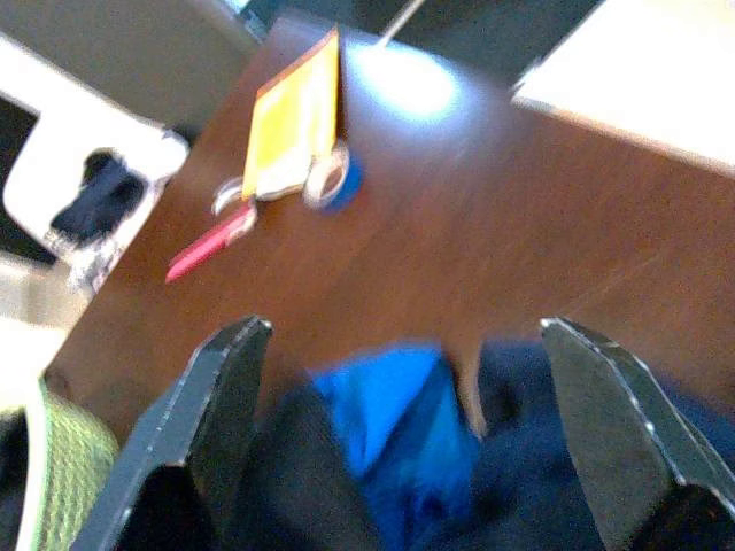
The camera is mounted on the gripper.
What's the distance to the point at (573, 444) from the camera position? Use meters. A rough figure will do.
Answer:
0.09 m
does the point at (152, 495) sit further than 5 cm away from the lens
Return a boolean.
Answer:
true
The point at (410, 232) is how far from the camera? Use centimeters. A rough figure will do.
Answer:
36 cm
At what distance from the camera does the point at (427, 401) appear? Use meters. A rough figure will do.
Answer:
0.27 m
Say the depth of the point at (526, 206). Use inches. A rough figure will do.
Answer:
12 in
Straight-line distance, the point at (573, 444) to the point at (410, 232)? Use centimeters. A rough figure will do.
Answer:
28 cm
